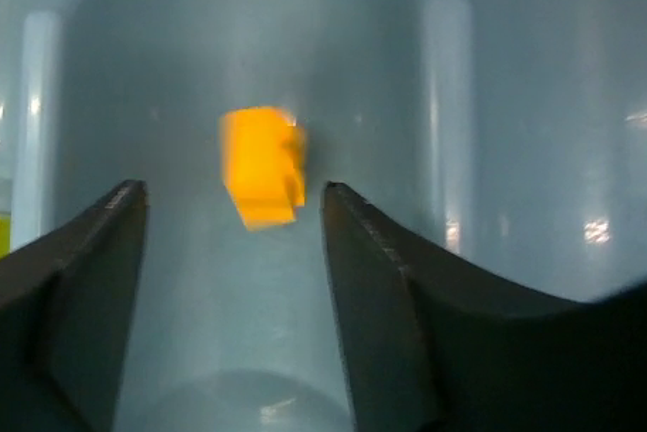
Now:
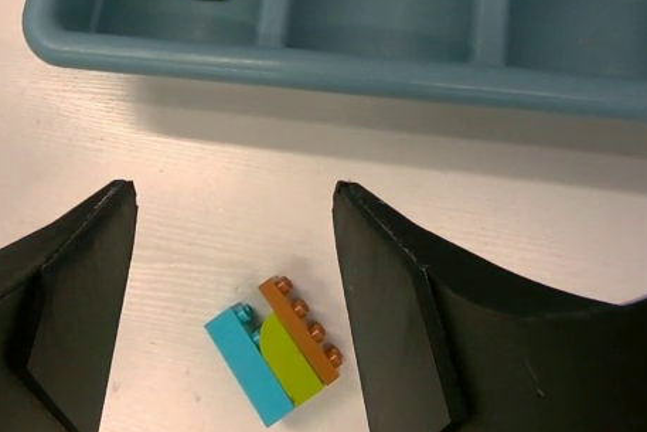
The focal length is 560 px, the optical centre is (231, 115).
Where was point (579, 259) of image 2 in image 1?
out of view
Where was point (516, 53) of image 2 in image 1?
hidden
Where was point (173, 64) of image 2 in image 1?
out of view
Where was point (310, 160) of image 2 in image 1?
out of view
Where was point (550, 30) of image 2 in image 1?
hidden
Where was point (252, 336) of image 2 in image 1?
out of view
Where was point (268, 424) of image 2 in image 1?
out of view
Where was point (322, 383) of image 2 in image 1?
out of view
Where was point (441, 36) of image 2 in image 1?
hidden
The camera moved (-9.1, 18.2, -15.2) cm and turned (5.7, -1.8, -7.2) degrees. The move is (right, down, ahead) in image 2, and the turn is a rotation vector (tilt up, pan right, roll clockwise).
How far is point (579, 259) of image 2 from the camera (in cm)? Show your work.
Match in image 1: out of view, so can't triangulate
Depth by eye ≈ 31.3 cm
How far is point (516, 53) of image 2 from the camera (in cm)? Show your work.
Match in image 1: hidden, so can't triangulate
Depth by eye ≈ 33.8 cm
